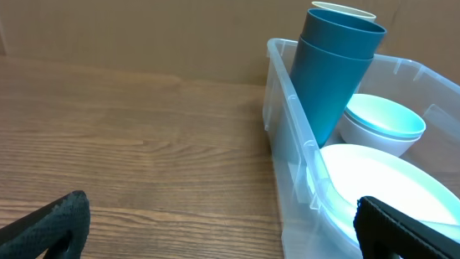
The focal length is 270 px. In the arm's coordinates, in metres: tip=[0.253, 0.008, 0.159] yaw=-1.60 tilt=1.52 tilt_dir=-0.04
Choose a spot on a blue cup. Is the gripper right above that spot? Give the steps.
Blue cup: at (349, 36)
Spot straight below the gripper: below the picture
Gap right in the picture: about 0.128 m
Gap up in the picture: about 0.217 m
Picture right, in the arm's axes = (cos(yaw), sin(yaw)) = (cos(-1.60), sin(-1.60)) = (-0.029, -1.000)
Picture up, in the arm's axes = (-sin(yaw), cos(yaw)) = (1.000, -0.029)
Move = gap right * picture right + gap up * picture up = 0.128 * (-0.029, -1.000) + 0.217 * (1.000, -0.029) = (0.213, -0.134) m
Target = tip + move = (0.253, 0.008) + (0.213, -0.134) = (0.466, -0.126) m
Distance to move = sqrt(0.213^2 + (-0.134)^2) = 0.252 m
Lined up (within 0.02 m)? 0.252 >= 0.02, so no
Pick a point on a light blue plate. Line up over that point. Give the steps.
Light blue plate: at (372, 111)
Spot straight below the gripper: below the picture
Gap right in the picture: about 0.252 m
Gap up in the picture: about 0.305 m
Picture right, in the arm's axes = (cos(yaw), sin(yaw)) = (cos(-1.60), sin(-1.60)) = (-0.029, -1.000)
Picture up, in the arm's axes = (-sin(yaw), cos(yaw)) = (1.000, -0.029)
Move = gap right * picture right + gap up * picture up = 0.252 * (-0.029, -1.000) + 0.305 * (1.000, -0.029) = (0.298, -0.261) m
Target = tip + move = (0.253, 0.008) + (0.298, -0.261) = (0.551, -0.253) m
Distance to move = sqrt(0.298^2 + (-0.261)^2) = 0.396 m
Lined up to begin with (within 0.02 m)? 0.396 >= 0.02, so no
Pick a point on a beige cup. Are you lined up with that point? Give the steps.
Beige cup: at (358, 15)
Spot straight below the gripper: below the picture
Gap right in the picture: about 0.167 m
Gap up in the picture: about 0.290 m
Picture right, in the arm's axes = (cos(yaw), sin(yaw)) = (cos(-1.60), sin(-1.60)) = (-0.029, -1.000)
Picture up, in the arm's axes = (-sin(yaw), cos(yaw)) = (1.000, -0.029)
Move = gap right * picture right + gap up * picture up = 0.167 * (-0.029, -1.000) + 0.290 * (1.000, -0.029) = (0.285, -0.175) m
Target = tip + move = (0.253, 0.008) + (0.285, -0.175) = (0.538, -0.167) m
Distance to move = sqrt(0.285^2 + (-0.175)^2) = 0.334 m
Lined up (within 0.02 m)? 0.334 >= 0.02, so no
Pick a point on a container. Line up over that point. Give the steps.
Container: at (451, 152)
Spot straight below the gripper: below the picture
Gap right in the picture: about 0.354 m
Gap up in the picture: about 0.245 m
Picture right, in the arm's axes = (cos(yaw), sin(yaw)) = (cos(-1.60), sin(-1.60)) = (-0.029, -1.000)
Picture up, in the arm's axes = (-sin(yaw), cos(yaw)) = (1.000, -0.029)
Move = gap right * picture right + gap up * picture up = 0.354 * (-0.029, -1.000) + 0.245 * (1.000, -0.029) = (0.235, -0.361) m
Target = tip + move = (0.253, 0.008) + (0.235, -0.361) = (0.488, -0.353) m
Distance to move = sqrt(0.235^2 + (-0.361)^2) = 0.431 m
Lined up to begin with (within 0.02 m)? 0.431 >= 0.02, so no
